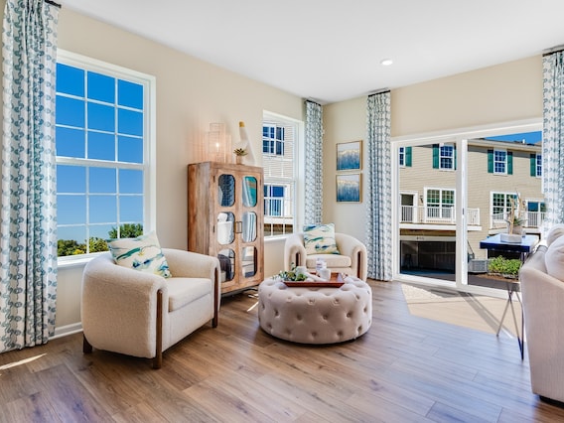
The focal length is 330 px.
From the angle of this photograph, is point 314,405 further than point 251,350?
No

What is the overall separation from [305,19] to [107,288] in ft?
9.10

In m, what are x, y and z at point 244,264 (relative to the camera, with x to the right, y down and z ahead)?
(-0.44, 0.63, 3.93)

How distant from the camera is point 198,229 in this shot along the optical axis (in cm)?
367

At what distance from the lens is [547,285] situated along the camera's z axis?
1.72m

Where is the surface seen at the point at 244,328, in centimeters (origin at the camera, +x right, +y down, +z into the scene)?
(-34, 107, 302)

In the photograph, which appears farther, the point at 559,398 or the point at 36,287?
the point at 36,287

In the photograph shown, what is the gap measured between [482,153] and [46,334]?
508cm

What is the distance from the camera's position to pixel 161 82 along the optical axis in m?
3.58

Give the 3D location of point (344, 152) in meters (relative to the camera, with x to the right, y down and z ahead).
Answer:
(1.03, -0.97, 5.32)

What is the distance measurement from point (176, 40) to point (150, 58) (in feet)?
1.09

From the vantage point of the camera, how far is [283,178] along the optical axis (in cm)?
517

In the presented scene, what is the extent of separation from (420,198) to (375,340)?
283 centimetres

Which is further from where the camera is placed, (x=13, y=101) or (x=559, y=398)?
(x=13, y=101)

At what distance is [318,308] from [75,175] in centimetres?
251

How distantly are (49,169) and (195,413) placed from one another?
7.38 ft

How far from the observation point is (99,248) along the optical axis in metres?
3.28

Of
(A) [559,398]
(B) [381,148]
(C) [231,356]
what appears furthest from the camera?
(B) [381,148]

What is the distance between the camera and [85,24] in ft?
9.94

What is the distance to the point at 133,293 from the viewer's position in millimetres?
2263

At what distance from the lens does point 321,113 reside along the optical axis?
553 cm

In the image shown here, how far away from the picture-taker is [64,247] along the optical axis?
3090mm

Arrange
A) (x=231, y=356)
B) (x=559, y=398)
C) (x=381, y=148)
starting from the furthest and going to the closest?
(x=381, y=148), (x=231, y=356), (x=559, y=398)
